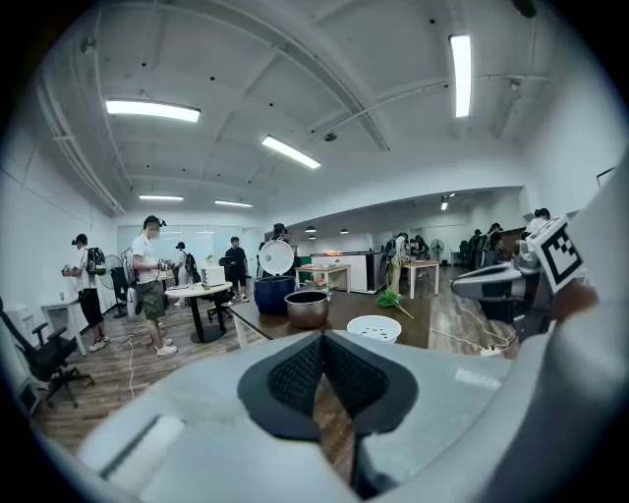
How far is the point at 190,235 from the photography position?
4131 millimetres

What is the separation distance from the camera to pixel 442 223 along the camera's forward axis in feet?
15.10

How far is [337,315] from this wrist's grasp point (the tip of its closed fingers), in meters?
0.74

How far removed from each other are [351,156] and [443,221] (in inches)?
166.51

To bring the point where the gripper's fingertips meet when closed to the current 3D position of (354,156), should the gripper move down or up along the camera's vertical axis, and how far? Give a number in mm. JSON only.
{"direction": "up", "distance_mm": 2585}

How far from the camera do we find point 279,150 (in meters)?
2.04

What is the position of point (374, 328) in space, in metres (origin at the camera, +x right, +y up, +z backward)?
(0.244, -0.321, -0.607)

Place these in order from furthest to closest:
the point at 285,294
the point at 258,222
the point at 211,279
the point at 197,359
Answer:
the point at 258,222 > the point at 211,279 > the point at 197,359 > the point at 285,294

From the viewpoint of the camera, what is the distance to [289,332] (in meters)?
0.63

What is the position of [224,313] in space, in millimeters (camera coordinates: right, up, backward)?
(-1916, -1136, -2563)

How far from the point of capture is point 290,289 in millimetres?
898

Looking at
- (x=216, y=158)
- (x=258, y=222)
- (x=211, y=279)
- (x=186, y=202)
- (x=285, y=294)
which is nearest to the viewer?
(x=285, y=294)

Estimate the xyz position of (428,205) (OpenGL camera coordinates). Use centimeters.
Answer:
(414.8, 197.3, -477.6)

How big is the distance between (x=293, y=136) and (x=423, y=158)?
9.147 feet

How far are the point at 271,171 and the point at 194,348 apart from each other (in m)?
4.61

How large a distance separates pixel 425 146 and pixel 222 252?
6740 millimetres

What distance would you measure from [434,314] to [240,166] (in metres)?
5.69

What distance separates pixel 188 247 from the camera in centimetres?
409.2

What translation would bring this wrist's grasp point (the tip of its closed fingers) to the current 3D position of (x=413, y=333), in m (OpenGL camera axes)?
(0.380, -0.266, -0.412)

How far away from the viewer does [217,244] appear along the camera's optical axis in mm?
4831

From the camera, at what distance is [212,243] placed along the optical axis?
4.70 metres

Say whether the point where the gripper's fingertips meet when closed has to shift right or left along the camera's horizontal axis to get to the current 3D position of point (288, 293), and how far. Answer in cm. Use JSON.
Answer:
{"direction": "left", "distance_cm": 20.3}

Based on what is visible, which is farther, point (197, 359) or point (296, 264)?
point (296, 264)

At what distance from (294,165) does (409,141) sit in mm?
3004

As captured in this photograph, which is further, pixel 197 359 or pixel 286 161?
pixel 286 161

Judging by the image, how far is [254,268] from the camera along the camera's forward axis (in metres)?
5.95
